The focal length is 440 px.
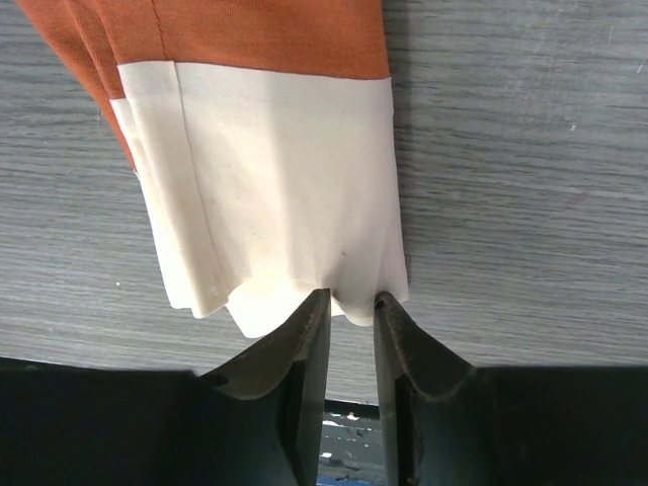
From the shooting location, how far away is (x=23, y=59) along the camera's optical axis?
0.131 m

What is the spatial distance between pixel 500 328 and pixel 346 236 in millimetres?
69

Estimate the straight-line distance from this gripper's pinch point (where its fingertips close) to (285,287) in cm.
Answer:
2.5

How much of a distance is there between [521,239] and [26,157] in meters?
0.164

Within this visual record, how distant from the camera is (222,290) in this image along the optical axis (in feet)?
0.516

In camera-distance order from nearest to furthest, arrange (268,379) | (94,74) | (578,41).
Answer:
(268,379), (578,41), (94,74)

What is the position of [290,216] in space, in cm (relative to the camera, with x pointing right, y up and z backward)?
(-1.1, 0.9, -14.2)

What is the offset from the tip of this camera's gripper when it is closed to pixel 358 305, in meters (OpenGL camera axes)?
(0.004, -0.002, -0.008)

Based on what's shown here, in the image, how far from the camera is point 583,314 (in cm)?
14.6

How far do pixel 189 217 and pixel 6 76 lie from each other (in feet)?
0.214

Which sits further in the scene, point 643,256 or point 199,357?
point 199,357

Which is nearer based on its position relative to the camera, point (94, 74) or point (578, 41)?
point (578, 41)

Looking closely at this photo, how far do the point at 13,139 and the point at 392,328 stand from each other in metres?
0.135

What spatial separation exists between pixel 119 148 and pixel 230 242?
0.045 meters

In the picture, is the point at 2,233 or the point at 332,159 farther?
the point at 2,233

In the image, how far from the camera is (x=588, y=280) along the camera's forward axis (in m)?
0.138

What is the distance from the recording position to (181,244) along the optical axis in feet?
0.471

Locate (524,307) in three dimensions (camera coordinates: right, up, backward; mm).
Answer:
(71, -23, -149)

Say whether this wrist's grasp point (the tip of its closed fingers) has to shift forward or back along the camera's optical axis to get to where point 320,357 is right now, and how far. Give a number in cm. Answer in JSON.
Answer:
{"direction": "back", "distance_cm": 4.1}

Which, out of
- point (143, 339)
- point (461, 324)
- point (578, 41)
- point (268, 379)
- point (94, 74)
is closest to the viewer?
point (268, 379)

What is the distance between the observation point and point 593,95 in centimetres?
10.7

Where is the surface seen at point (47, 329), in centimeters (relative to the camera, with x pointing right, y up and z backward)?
(-12.4, -3.9, -20.5)

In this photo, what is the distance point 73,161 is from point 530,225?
14.8 cm

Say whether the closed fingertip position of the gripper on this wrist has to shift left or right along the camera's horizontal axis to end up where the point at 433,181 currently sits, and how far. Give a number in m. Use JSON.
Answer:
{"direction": "right", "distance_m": 0.024}

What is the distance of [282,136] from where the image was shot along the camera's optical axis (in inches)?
4.99

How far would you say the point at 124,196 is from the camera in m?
0.153

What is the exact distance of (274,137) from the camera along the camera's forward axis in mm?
127
